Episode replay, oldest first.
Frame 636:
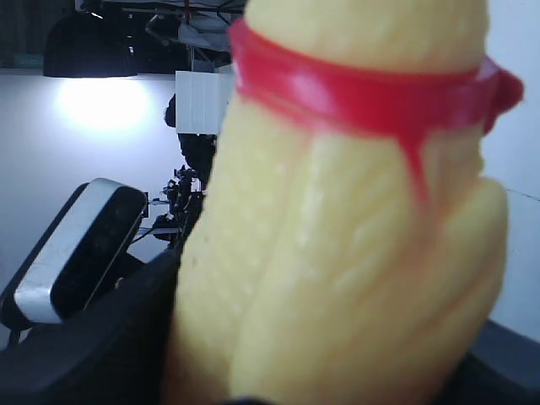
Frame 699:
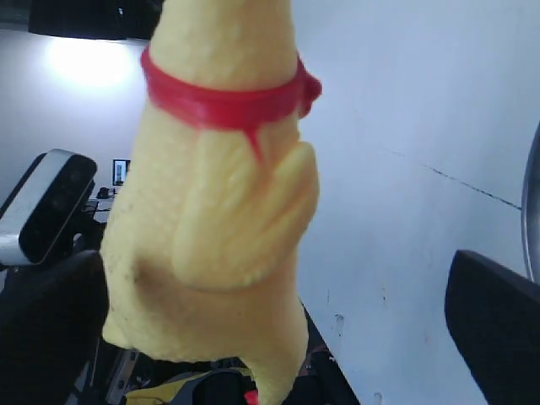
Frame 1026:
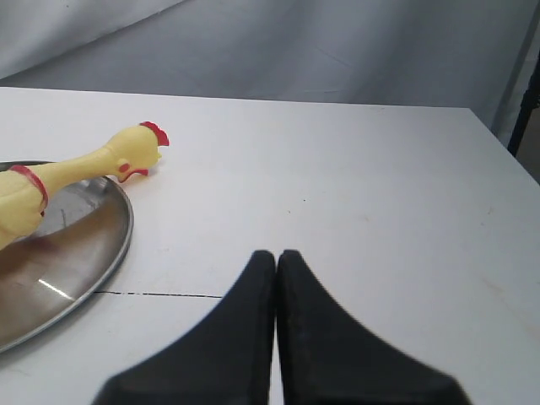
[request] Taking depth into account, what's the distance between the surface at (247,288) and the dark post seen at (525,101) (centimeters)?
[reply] 111.9 centimetres
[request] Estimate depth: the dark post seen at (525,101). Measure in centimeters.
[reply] 100.0 centimetres
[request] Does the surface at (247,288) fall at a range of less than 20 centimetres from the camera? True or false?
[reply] true
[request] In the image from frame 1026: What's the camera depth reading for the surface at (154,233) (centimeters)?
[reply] 40.4 centimetres
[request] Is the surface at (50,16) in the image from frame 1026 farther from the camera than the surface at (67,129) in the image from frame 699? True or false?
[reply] false
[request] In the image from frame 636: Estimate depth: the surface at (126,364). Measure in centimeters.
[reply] 6.1 centimetres
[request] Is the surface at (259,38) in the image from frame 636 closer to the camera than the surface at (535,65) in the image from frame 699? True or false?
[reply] true
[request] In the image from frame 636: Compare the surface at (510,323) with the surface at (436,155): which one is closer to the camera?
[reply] the surface at (436,155)
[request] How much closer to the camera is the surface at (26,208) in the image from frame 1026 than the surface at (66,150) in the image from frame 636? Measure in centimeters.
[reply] 358.5 centimetres
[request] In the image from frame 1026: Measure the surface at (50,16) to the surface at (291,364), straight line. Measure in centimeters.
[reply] 98.5 centimetres
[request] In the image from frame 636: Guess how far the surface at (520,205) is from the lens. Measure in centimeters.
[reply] 29.5 centimetres
